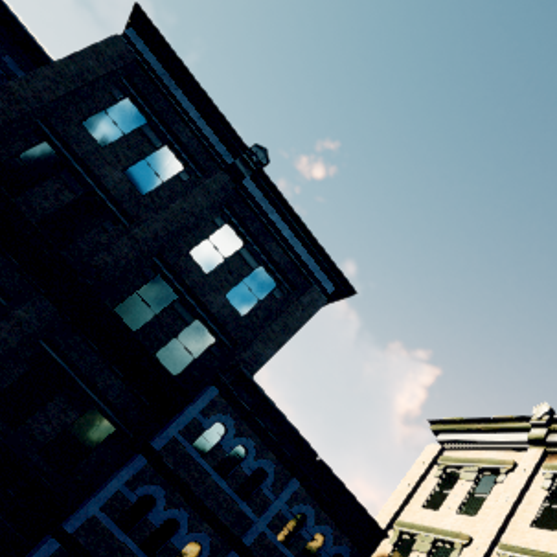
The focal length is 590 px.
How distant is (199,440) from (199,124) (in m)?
10.3

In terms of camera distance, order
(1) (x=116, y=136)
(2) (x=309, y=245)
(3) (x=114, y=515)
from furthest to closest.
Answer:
(2) (x=309, y=245), (1) (x=116, y=136), (3) (x=114, y=515)

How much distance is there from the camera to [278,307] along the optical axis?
20.7 m

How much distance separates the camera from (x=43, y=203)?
1821 centimetres

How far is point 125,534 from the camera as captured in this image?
16612mm

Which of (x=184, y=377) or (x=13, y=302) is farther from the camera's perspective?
(x=184, y=377)

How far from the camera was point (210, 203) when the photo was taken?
20.2 metres

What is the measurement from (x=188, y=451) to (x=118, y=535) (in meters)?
2.79

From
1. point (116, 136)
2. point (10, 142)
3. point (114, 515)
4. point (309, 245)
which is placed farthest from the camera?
point (309, 245)

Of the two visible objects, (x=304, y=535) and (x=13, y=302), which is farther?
(x=304, y=535)

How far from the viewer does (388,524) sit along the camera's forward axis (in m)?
20.2

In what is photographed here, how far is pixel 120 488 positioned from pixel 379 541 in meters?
9.10

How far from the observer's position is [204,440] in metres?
18.1

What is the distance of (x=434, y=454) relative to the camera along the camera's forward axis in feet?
71.2

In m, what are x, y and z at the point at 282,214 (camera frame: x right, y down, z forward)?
(0.28, -2.20, 21.11)

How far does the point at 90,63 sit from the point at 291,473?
14.1 metres

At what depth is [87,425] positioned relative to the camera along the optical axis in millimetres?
17478

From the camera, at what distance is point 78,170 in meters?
18.7

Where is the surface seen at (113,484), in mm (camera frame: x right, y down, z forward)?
(-4321, 5610, 16486)

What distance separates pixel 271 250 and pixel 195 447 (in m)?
7.16

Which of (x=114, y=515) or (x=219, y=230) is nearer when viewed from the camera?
(x=114, y=515)

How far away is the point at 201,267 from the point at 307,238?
12.9 ft

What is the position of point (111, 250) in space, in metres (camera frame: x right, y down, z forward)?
(-4.77, -0.74, 18.53)
